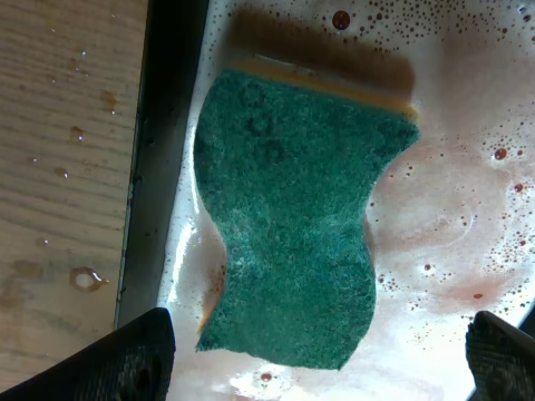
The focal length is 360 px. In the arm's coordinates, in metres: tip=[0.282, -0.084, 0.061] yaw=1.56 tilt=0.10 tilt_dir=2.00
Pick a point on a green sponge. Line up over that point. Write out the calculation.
Green sponge: at (285, 223)
Going straight down, the gripper lands at: (307, 239)
Error right in the picture ≈ -0.007 m
Error up in the picture ≈ 0.007 m
Picture right, in the arm's axes = (cos(yaw), sin(yaw)) = (cos(1.56), sin(1.56)) = (0.011, 1.000)
Picture up, in the arm's axes = (-sin(yaw), cos(yaw)) = (-1.000, 0.011)
Move = error right * picture right + error up * picture up = -0.007 * (0.011, 1.000) + 0.007 * (-1.000, 0.011) = (-0.007, -0.007) m
New position = tip + move = (0.282, -0.084) + (-0.007, -0.007) = (0.275, -0.091) m
Length of the move = sqrt((-0.007)^2 + (-0.007)^2) = 0.010 m
Lined up before the move (within 0.02 m)? 0.010 < 0.02, so yes
